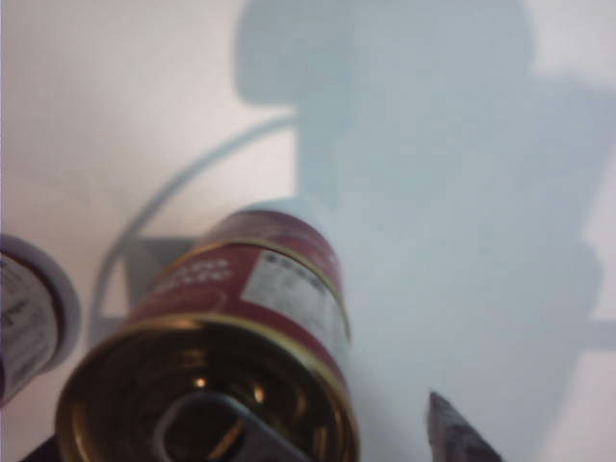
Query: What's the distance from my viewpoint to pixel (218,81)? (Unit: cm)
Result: approximately 13.1 centimeters
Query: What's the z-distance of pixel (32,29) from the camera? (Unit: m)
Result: approximately 0.129 meters
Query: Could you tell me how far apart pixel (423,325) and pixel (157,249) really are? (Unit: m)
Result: approximately 0.094 meters
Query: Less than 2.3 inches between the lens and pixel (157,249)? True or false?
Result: false
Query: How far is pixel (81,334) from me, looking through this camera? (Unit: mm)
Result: approximately 156 millimeters
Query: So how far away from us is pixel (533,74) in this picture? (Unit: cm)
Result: approximately 12.7 centimeters
